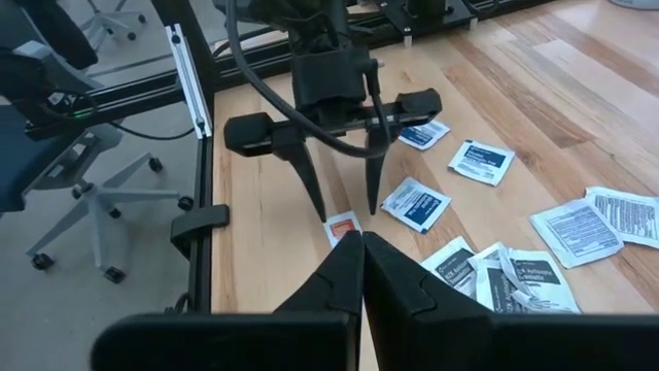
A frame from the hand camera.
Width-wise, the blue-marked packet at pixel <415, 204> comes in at 0.049 m.
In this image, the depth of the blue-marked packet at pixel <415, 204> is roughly 0.320 m.
